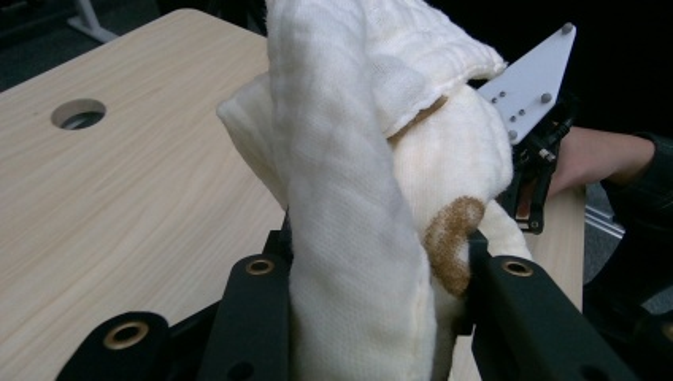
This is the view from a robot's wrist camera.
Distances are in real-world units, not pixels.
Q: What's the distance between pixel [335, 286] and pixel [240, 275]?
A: Approx. 2.2 cm.
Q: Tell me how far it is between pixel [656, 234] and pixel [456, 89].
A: Approx. 43.0 cm.
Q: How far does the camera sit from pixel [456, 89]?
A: Approx. 9.1 cm.
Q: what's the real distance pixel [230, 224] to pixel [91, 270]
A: Approx. 10.8 cm.
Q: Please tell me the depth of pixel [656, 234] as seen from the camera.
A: Approx. 37.3 cm.
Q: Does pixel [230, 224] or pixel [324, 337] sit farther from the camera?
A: Pixel [230, 224].
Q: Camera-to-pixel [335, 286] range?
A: Approx. 6.1 cm.
